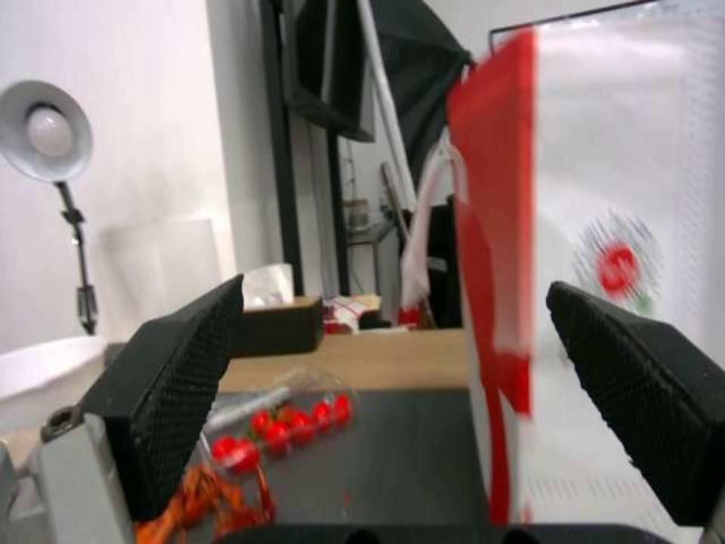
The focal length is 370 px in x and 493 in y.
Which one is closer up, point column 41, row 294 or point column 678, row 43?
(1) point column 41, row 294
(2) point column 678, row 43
(2) point column 678, row 43
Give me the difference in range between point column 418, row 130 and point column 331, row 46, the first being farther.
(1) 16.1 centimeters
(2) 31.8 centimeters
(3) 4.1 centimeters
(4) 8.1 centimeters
(2) 31.8 centimeters
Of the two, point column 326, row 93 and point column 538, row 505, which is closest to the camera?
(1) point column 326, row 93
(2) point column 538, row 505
(2) point column 538, row 505
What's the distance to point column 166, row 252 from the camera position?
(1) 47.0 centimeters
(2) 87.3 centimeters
(2) 87.3 centimeters
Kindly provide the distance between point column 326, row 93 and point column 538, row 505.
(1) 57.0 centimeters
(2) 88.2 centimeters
(2) 88.2 centimeters
